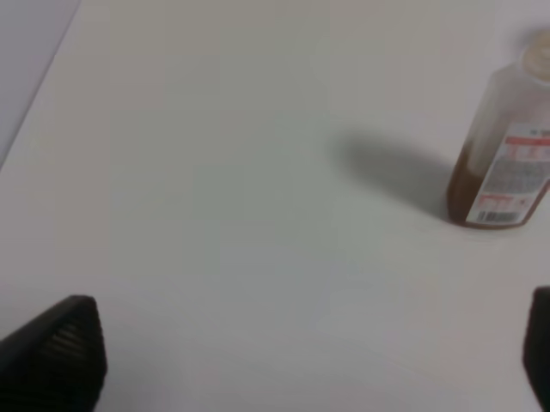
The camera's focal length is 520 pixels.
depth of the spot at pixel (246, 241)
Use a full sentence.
The spot at pixel (246, 241) lies at roughly 0.397 m from the camera.
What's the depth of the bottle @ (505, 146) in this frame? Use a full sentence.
The bottle @ (505, 146) has a depth from the camera of 0.335 m.
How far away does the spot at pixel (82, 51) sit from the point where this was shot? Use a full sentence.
Measured from the camera, the spot at pixel (82, 51) is 0.551 m away.
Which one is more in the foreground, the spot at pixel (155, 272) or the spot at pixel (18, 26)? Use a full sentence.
Out of the spot at pixel (155, 272) and the spot at pixel (18, 26), closest to the camera is the spot at pixel (155, 272).
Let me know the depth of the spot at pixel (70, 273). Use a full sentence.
The spot at pixel (70, 273) sits 0.386 m from the camera.
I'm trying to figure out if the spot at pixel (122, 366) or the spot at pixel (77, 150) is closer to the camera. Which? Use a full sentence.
From the camera's viewpoint, the closer of the spot at pixel (122, 366) and the spot at pixel (77, 150) is the spot at pixel (122, 366).
